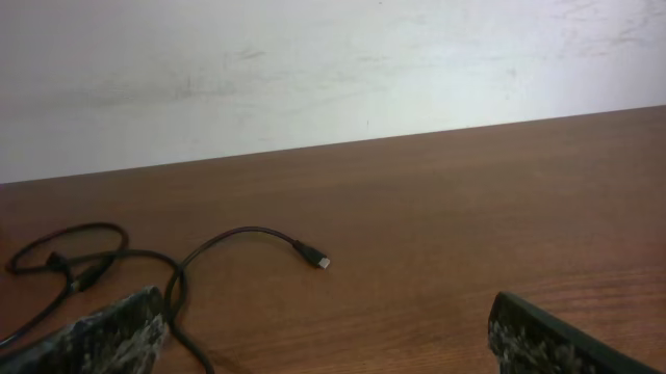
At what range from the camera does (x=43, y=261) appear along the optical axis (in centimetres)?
40.2

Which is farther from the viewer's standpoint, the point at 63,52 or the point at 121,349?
the point at 63,52

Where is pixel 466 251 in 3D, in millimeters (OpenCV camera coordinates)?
(141, 68, 356)

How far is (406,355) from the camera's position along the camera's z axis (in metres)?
0.261

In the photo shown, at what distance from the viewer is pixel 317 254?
36.0 cm

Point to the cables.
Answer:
(181,267)

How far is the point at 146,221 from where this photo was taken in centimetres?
45.7

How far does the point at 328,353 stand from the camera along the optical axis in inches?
10.54

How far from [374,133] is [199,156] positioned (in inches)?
12.82

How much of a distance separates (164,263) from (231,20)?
37.2 cm

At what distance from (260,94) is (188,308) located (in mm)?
376

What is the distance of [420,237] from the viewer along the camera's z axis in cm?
38.2

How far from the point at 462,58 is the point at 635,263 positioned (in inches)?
15.77

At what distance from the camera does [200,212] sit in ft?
1.532

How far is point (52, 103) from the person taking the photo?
1.796 feet

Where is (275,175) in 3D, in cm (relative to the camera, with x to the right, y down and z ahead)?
(-9.4, -2.0, 54.6)

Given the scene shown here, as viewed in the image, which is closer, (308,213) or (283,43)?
(308,213)

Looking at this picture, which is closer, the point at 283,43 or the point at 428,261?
the point at 428,261
